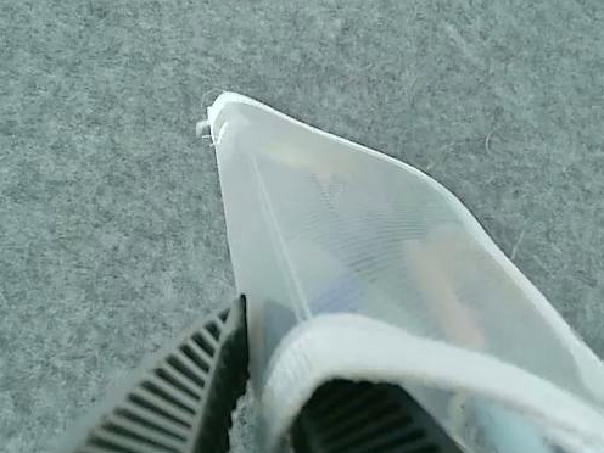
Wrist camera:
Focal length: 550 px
Camera-to-point at [201, 253] range in millimeters?

297

How far into the scene is the point at [178, 437], counting from the camera in millimeters?

86

Please report the distance between the lens and the point at [175, 375]. I need it in millimeters.

99

Estimate depth: the point at [113, 337]. I need it in millimeters.

274

please estimate depth for the point at [93, 300]
I need it in millimeters.

279

Not the pixel distance, the real one: how far is the point at [113, 337] from the point at [178, 437] in millimeters?

204

Calculate the distance from the point at [201, 253] to the point at [175, 375]. I need it in millimeters.

201

Which one is closer to the lens, the point at [387, 0] or the point at [104, 195], in this image?

point at [104, 195]

